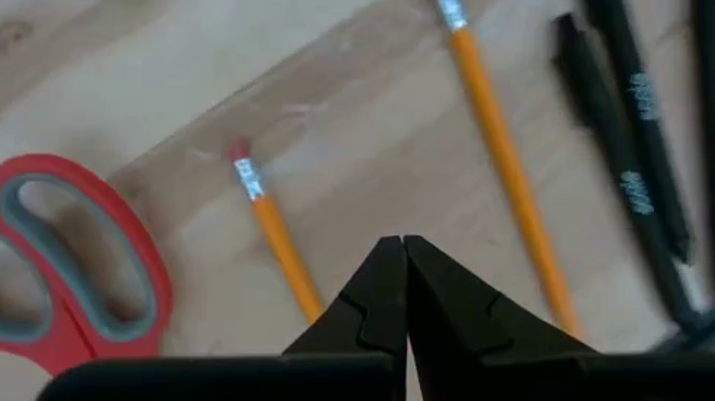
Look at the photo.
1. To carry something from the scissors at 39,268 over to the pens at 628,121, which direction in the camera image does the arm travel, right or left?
Right
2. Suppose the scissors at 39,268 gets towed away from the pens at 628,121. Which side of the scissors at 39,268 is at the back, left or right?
Right
